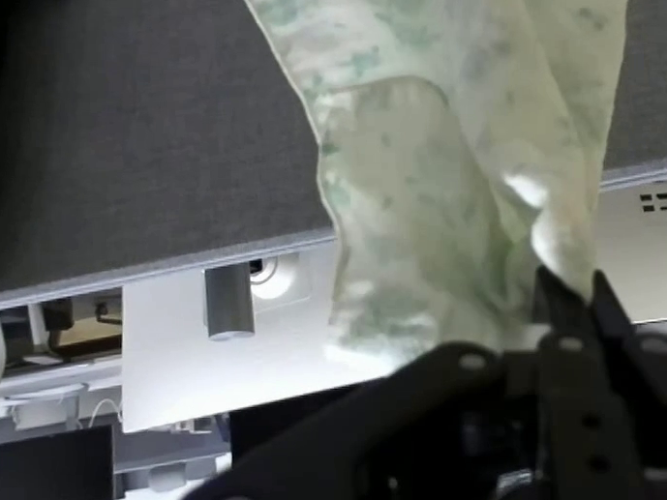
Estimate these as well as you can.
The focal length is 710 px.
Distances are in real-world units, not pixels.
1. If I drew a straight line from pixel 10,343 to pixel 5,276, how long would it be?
289.1 centimeters
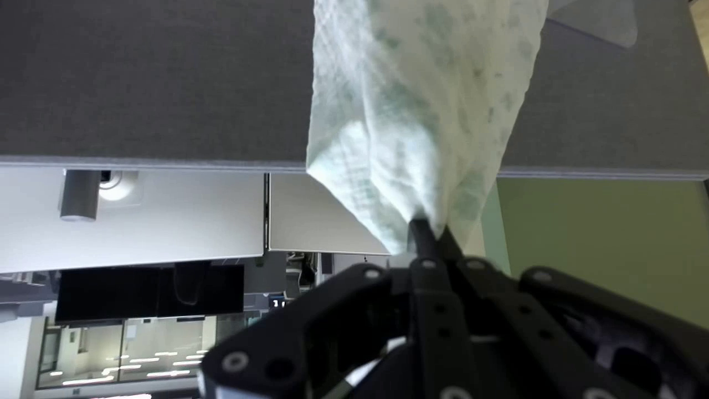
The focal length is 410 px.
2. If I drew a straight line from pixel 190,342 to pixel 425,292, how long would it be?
498.7 centimeters
